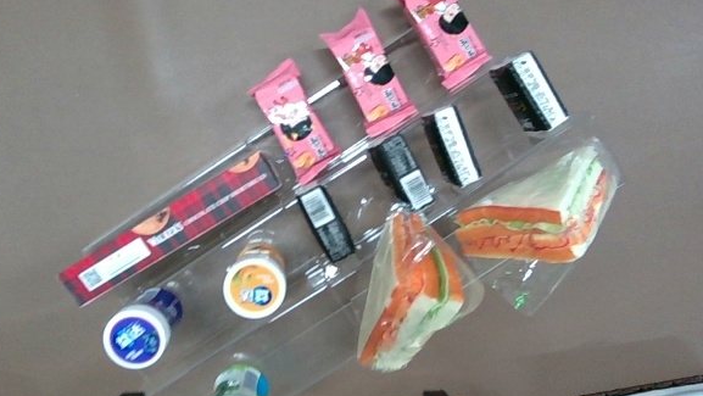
Does the red tartan cookie box at pixel (238, 188) stay within the width that fits between gripper fingers opened to 0.9 in?
Answer:
Nope.
The red tartan cookie box at pixel (238, 188) stays where it is. Does the sandwich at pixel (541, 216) need to be moved left or right to reach it?
Answer:
left
